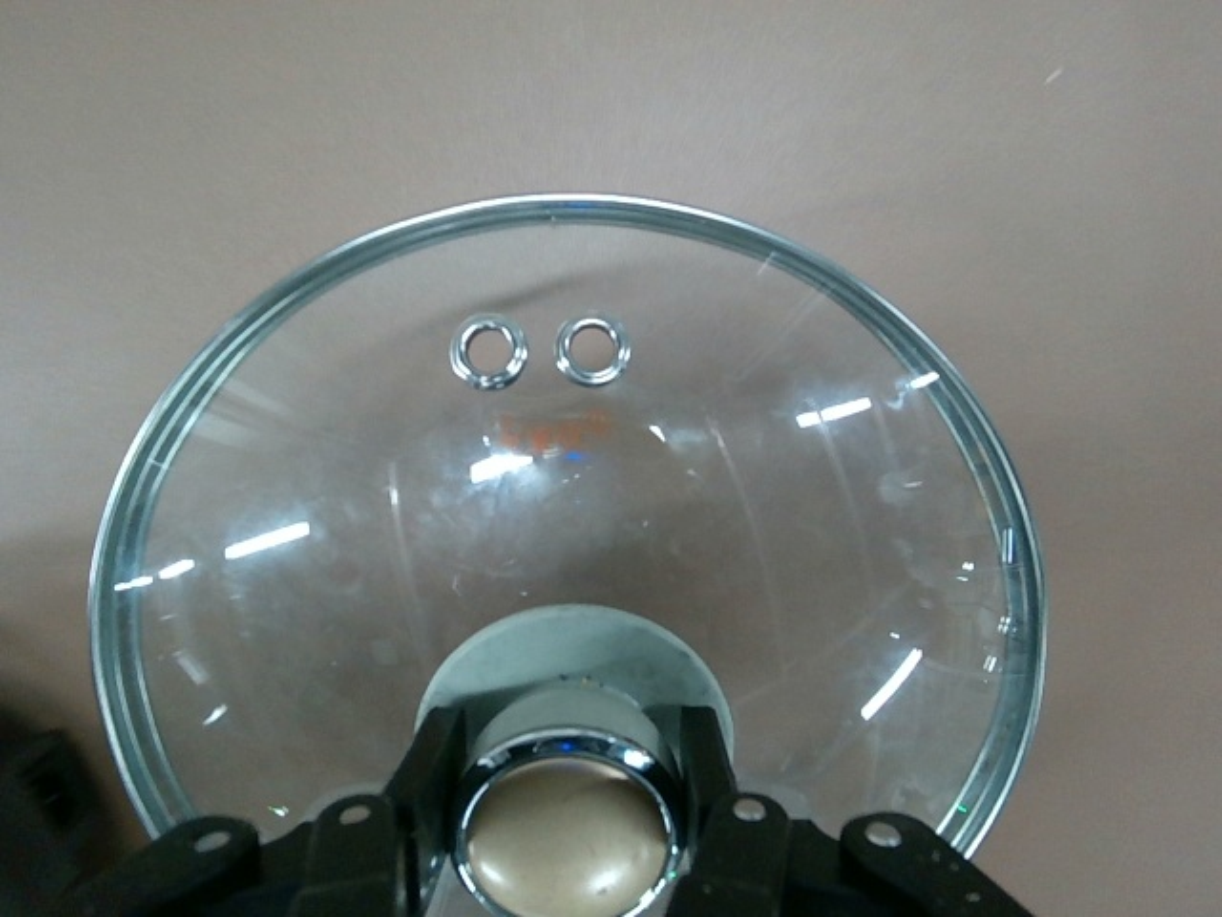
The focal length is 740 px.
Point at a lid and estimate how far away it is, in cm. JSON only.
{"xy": [503, 409], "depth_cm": 25.4}
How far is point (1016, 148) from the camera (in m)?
0.247
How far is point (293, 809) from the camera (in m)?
0.240
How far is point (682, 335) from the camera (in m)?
0.250
